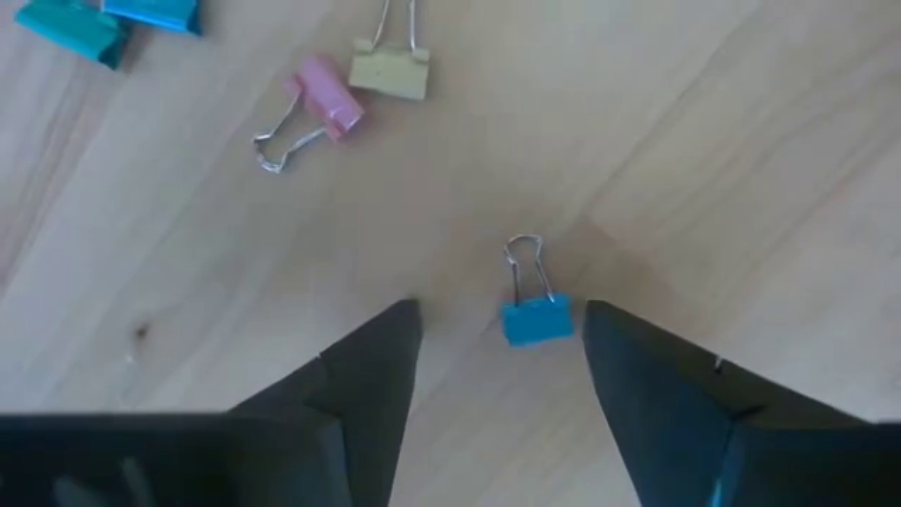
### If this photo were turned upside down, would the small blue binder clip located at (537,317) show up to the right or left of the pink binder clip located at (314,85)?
left

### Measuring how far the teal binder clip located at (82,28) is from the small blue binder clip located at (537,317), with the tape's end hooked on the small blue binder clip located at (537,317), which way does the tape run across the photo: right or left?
left

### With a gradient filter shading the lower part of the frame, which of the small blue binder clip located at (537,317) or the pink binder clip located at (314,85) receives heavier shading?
the small blue binder clip

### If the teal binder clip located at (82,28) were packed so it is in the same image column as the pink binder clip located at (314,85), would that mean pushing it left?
no

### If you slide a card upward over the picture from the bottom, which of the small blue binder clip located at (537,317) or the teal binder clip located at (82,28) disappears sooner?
the small blue binder clip

